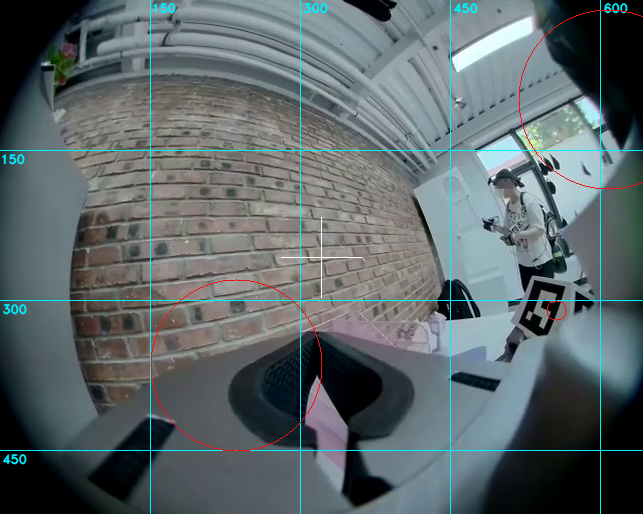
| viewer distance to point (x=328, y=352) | 83 millimetres |
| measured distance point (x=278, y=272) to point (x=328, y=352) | 390 millimetres |
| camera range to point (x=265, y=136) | 571 millimetres |
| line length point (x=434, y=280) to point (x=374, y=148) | 1517 millimetres |
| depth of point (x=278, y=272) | 452 millimetres |
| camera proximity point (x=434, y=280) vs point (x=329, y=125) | point (x=329, y=125) |
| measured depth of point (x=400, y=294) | 816 millimetres |
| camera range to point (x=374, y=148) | 1380 millimetres |
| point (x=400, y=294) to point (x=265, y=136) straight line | 1096 millimetres |
